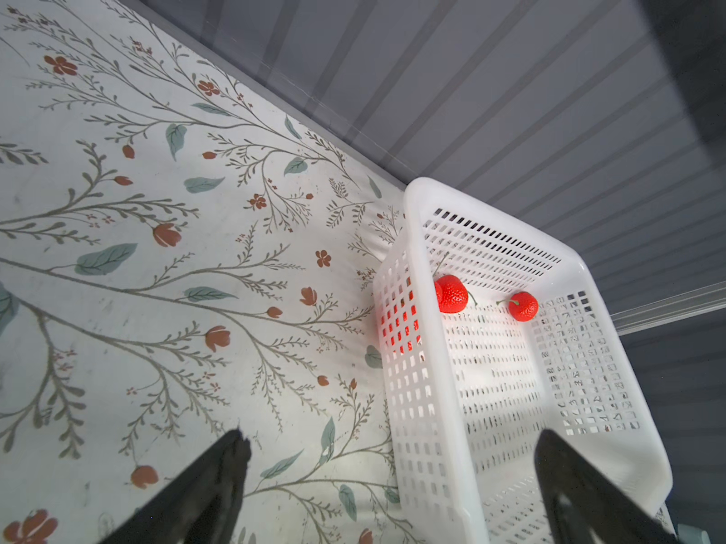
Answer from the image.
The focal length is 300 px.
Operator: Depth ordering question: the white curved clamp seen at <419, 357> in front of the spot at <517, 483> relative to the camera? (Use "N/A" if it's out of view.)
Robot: N/A
